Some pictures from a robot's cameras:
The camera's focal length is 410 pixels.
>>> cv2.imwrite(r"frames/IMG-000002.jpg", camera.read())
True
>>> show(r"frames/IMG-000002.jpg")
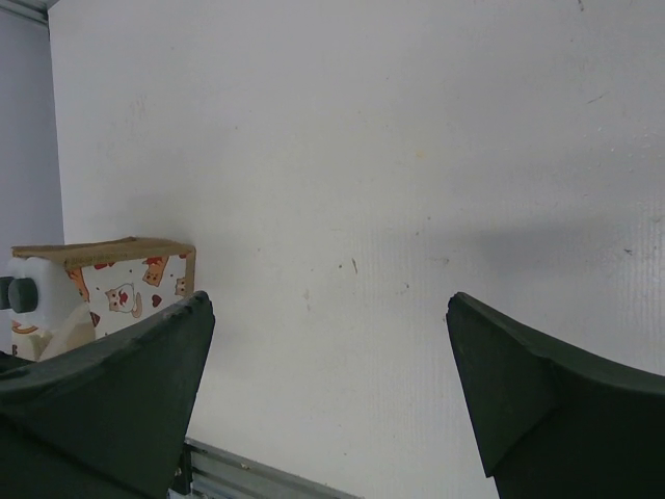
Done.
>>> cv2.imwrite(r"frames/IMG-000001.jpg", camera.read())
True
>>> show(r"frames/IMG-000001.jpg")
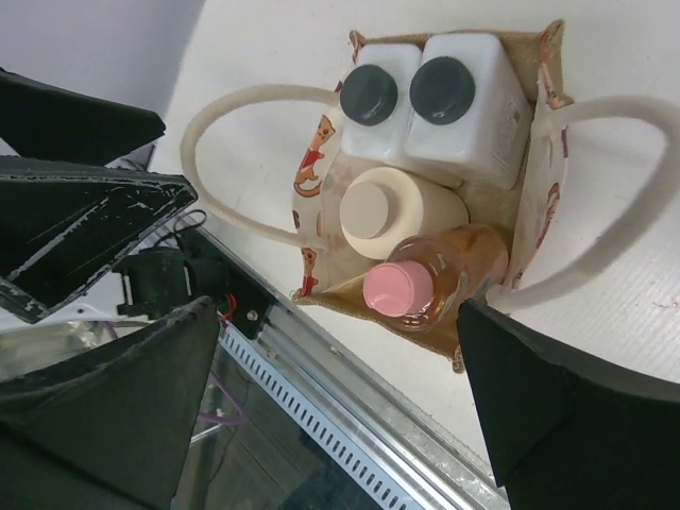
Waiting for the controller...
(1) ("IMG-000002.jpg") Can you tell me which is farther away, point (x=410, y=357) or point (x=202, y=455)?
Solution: Point (x=202, y=455).
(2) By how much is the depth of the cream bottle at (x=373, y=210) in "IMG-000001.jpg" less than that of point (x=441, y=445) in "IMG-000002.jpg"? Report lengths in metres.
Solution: 0.066m.
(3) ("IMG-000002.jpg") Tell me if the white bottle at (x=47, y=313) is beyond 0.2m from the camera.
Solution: Yes.
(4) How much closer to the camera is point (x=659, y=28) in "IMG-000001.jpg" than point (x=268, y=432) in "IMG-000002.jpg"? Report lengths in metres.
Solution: 0.146m.
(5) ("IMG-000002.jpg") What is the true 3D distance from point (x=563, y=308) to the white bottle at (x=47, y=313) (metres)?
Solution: 0.474m.
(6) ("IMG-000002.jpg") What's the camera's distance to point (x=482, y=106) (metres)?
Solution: 0.316m.
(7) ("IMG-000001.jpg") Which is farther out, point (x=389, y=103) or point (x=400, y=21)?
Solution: Point (x=400, y=21).
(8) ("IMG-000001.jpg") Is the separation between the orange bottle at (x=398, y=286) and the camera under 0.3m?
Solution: Yes.
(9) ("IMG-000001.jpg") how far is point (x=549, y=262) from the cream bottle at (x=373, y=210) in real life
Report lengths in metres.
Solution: 0.185m.
